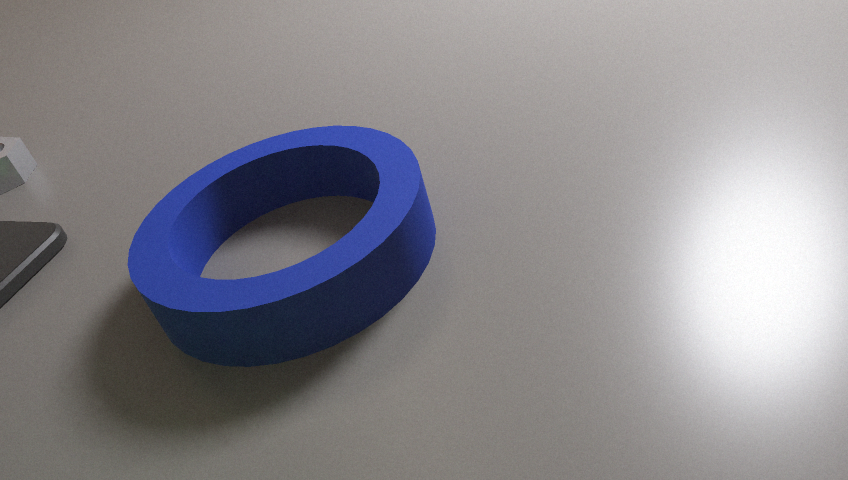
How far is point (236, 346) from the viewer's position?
0.723ft

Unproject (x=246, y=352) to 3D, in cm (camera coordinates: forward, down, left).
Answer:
(22.2, 3.4, 5.4)

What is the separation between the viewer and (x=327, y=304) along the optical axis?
216 mm

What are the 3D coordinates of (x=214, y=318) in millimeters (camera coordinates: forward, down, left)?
(214, 23, 62)

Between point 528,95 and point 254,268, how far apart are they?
0.466 feet

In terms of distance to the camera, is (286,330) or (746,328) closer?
(746,328)

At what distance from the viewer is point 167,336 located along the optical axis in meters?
0.25

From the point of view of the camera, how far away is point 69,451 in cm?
21.5

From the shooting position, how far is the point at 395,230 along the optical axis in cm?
22.3

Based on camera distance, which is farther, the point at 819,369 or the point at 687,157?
the point at 687,157

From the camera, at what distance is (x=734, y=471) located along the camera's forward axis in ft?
0.53

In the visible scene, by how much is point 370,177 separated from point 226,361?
8.6 centimetres

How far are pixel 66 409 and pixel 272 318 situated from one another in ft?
0.25

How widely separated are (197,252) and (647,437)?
0.17m

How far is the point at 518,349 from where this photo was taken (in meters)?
0.20

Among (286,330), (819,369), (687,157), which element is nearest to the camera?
(819,369)

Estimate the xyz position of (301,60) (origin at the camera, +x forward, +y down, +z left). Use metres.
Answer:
(0.415, -0.103, 0.070)

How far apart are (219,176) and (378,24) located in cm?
19.3

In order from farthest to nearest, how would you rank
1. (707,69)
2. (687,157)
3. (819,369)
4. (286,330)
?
(707,69) > (687,157) > (286,330) > (819,369)

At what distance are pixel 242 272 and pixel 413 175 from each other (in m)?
0.07

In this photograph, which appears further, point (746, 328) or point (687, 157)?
point (687, 157)

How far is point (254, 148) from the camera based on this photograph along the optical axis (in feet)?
0.95

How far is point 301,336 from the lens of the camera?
0.22m
